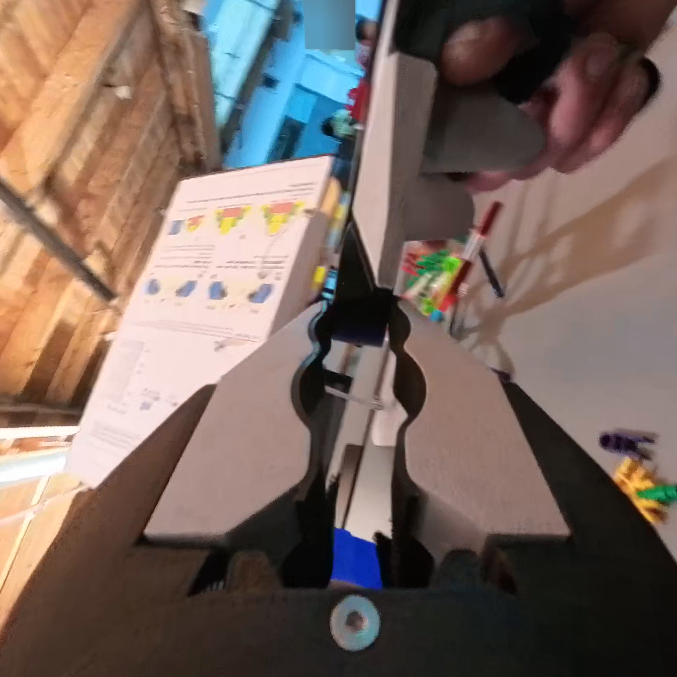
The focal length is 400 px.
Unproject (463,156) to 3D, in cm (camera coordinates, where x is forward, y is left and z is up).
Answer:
(12.5, -3.9, 5.7)

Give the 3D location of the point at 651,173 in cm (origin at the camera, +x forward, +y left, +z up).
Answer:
(22.1, -17.8, 9.4)

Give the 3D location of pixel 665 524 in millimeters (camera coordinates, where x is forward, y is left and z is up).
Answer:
(154, -132, -75)

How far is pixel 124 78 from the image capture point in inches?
181.27

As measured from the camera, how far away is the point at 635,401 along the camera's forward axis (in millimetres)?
184

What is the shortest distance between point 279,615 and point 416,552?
24.6 centimetres

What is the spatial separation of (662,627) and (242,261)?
48.7 centimetres

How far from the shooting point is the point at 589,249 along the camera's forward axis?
0.822 ft

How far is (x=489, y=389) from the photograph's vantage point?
9.0 centimetres

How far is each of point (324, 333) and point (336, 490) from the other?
55.3 centimetres

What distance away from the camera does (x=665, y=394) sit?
0.171m

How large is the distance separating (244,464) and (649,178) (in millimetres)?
270

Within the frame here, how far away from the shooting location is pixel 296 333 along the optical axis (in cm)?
11.3

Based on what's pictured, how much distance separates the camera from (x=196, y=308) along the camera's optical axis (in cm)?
50.3

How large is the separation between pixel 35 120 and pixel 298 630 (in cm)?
458.3

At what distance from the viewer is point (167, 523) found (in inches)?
2.58

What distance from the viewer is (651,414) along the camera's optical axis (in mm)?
174
